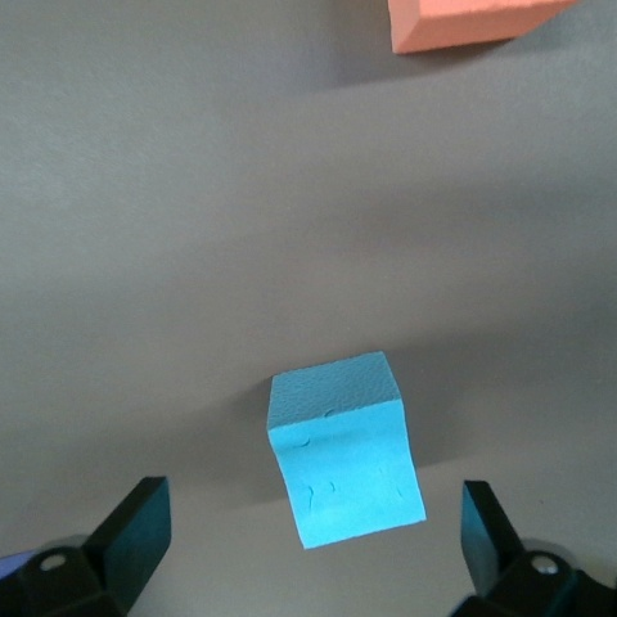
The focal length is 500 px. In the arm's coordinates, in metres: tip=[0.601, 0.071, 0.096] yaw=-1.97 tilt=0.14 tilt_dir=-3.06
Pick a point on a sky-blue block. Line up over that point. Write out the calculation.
Sky-blue block: at (337, 424)
Where the gripper would land: (318, 426)
Offset right in the picture ≈ 0.008 m
Offset up in the picture ≈ 0.000 m
Picture right, in the arm's axes = (cos(yaw), sin(yaw)) = (cos(-1.97), sin(-1.97)) = (-0.389, -0.921)
Picture up, in the arm's axes = (-sin(yaw), cos(yaw)) = (0.921, -0.389)
Move = offset right · picture right + offset up · picture up = 0.008 · (-0.389, -0.921) + 0.000 · (0.921, -0.389) = (-0.003, -0.007) m
New position = tip + move = (0.601, 0.071) + (-0.003, -0.007) = (0.598, 0.064) m
Length of the move = √((-0.003)² + (-0.007)²) = 0.008 m
Lined up before moving (within 0.02 m)? 0.008 < 0.02, so yes
